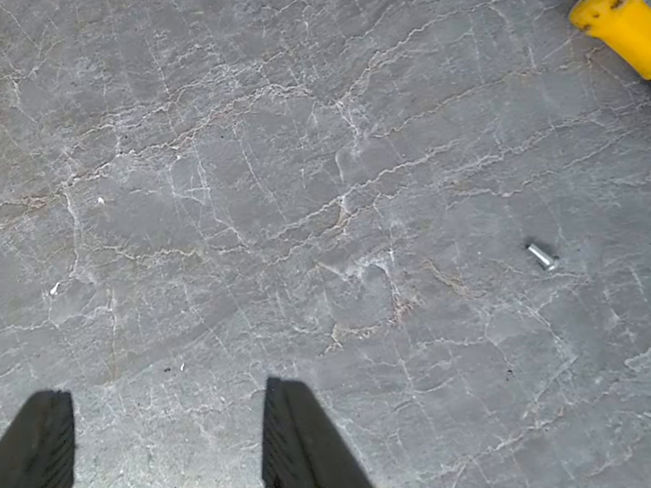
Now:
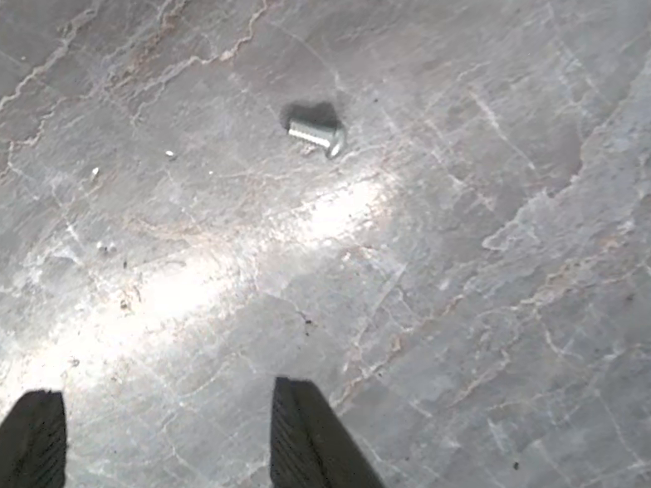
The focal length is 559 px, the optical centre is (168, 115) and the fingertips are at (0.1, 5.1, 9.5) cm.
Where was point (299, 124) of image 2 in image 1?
[534, 246]
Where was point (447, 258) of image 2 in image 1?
[603, 363]
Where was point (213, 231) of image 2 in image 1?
[470, 287]
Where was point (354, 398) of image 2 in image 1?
[526, 442]
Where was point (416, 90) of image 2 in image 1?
[600, 253]
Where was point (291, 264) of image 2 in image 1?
[509, 327]
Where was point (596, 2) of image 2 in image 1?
out of view
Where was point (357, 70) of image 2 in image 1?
[571, 230]
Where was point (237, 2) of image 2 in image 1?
[518, 171]
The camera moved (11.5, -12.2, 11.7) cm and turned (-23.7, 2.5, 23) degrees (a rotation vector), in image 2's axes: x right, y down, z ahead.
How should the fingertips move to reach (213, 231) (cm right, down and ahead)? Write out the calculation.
In image 1: (470, 287)
Lens distortion: small
Without the rotation = (470, 287) rotated by (23.7, -2.5, -23) degrees = (437, -69)
Shift in y = -69 - 231 = -300 px
Pixels from centre = -69 - 115 = -184 px
Depth = (focal length · move down - pixels from centre · move ahead) / shift = (559 · (-12.2) - (-184) · 11.7) / (-300) = (-6819.8 - (-2152.8)) / (-300) = -4667 / (-300) = 15.6 cm
Right of the camera ≈ 1.3 cm
Down from the camera ≈ 3.0 cm
Offset = (right, down, depth) - fingertips = (1.3, 3.0, 15.6) - (0.1, 5.1, 9.5) = (1.2, -2.1, 6.1) cm
Between the fingers? no
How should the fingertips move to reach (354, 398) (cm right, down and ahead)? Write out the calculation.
In image 1: (526, 442)
Lens distortion: small
Without the rotation = (526, 442) rotated by (23.7, -2.5, -23) degrees = (508, 45)
Shift in y = 45 - 398 = -353 px
Pixels from centre = 45 - 115 = -70 px
Depth = (focal length · move down - pixels from centre · move ahead) / shift = (559 · (-12.2) - (-70) · 11.7) / (-353) = (-6819.8 - (-819)) / (-353) = -6000.8 / (-353) = 17.0 cm
Right of the camera ≈ 5.7 cm
Down from the camera ≈ 8.0 cm
Offset = (right, down, depth) - fingertips = (5.7, 8.0, 17.0) - (0.1, 5.1, 9.5) = (5.6, 2.9, 7.5) cm
Between the fingers? no
